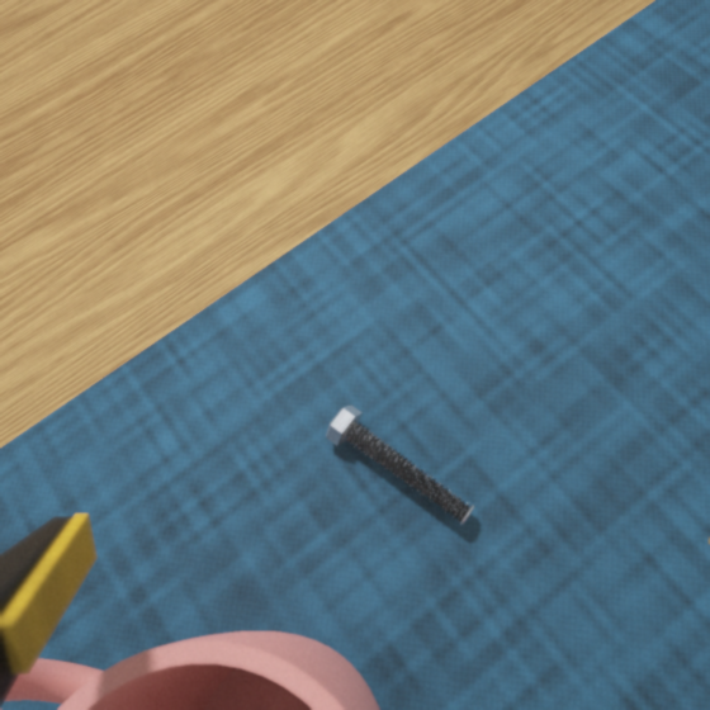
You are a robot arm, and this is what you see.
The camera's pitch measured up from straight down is 21 deg.
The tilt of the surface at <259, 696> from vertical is 90 deg.
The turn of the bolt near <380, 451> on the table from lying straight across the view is 37 deg.
